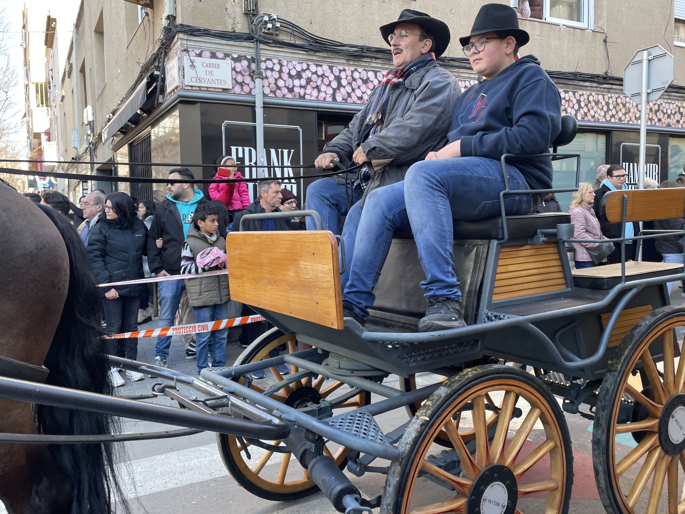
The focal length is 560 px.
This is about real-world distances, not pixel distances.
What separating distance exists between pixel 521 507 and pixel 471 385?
136cm

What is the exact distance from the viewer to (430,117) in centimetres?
271

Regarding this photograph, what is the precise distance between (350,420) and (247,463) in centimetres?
166

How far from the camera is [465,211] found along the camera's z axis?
8.04 ft

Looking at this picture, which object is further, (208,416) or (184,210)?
(184,210)

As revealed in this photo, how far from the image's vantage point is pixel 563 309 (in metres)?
2.34

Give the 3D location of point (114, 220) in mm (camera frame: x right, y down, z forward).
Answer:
(-2305, -365, 5695)

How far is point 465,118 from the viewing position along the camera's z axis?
9.03 ft

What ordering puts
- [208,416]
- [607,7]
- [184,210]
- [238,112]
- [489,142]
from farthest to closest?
[607,7], [238,112], [184,210], [489,142], [208,416]

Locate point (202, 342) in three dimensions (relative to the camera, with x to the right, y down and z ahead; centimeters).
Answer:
(-134, 82, 540)

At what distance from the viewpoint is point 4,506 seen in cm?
231

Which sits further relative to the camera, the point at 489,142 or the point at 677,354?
the point at 677,354

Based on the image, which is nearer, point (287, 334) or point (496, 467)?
point (496, 467)

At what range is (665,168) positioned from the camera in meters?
12.6

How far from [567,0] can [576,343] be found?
10724 millimetres

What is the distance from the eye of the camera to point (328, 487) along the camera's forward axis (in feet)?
6.48

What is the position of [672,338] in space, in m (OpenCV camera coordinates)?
(1.58, 0.39, 2.71)

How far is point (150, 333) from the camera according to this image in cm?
518

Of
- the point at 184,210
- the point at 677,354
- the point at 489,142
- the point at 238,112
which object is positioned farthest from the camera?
the point at 238,112

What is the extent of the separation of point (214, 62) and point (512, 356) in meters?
6.55

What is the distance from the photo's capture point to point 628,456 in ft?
8.17

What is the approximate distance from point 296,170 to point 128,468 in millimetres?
6203

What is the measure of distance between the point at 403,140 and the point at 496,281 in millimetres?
789
